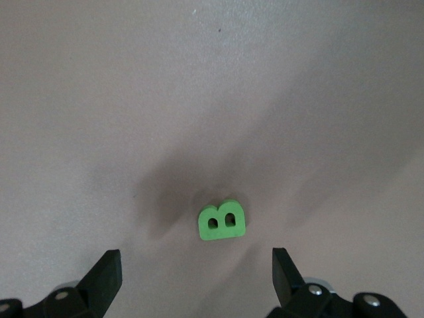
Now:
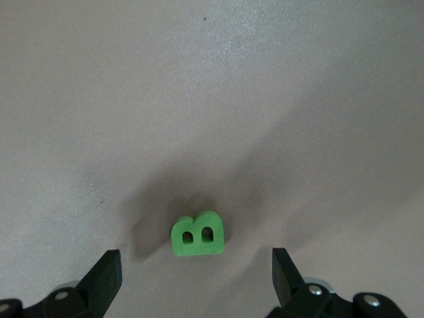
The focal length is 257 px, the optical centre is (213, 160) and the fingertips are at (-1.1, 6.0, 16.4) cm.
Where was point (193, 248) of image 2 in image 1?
[218, 233]
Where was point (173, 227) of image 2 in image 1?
[199, 215]
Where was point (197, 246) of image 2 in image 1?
[221, 230]
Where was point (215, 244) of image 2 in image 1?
[237, 228]
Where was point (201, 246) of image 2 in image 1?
[225, 230]
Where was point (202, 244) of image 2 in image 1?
[226, 229]
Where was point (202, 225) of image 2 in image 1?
[225, 212]
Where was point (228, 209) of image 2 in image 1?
[243, 195]
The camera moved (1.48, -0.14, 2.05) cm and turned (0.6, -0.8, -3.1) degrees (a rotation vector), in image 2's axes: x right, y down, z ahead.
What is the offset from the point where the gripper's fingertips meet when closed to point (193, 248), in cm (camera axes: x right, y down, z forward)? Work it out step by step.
Same point in image 1: (218, 233)
Lens distortion: small
Without the rotation = (218, 233) rotated by (-0.6, 0.8, 3.1) degrees = (218, 236)
Parallax in x = 218 - 193 = 25 px
Pixels from centre = 218 - 213 = 5 px
Depth = (focal length · move right - pixels from centre · move ahead) / parallax = (257 · 1.48 - 5 · 2.05) / 25 = (380.36 - 10.25) / 25 = 370.11 / 25 = 14.8 cm
Right of the camera = (x - centre x) · depth / focal length = (193 - 213) · 14.8 / 257 = -1.2 cm
Down from the camera = (y - centre y) · depth / focal length = (248 - 160) · 14.8 / 257 = 5.1 cm
Offset = (right, down, depth) - fingertips = (-1.2, 5.1, 14.8) - (-1.1, 6.0, 16.4) = (-0.1, -0.9, -1.6) cm
Between the fingers? maybe
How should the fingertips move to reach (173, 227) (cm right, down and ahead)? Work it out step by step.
Same point in image 1: (199, 215)
Lens distortion: small
Without the rotation = (199, 215) rotated by (-0.6, 0.8, 3.1) degrees = (200, 217)
Parallax in x = 200 - 173 = 27 px
Pixels from centre = 200 - 213 = -13 px
Depth = (focal length · move right - pixels from centre · move ahead) / parallax = (257 · 1.48 - (-13) · 2.05) / 27 = (380.36 - (-26.65)) / 27 = 407.01 / 27 = 15.1 cm
Right of the camera = (x - centre x) · depth / focal length = (173 - 213) · 15.1 / 257 = -2.4 cm
Down from the camera = (y - centre y) · depth / focal length = (227 - 160) · 15.1 / 257 = 3.9 cm
Offset = (right, down, depth) - fingertips = (-2.4, 3.9, 15.1) - (-1.1, 6.0, 16.4) = (-1.3, -2.1, -1.3) cm
Between the fingers? no
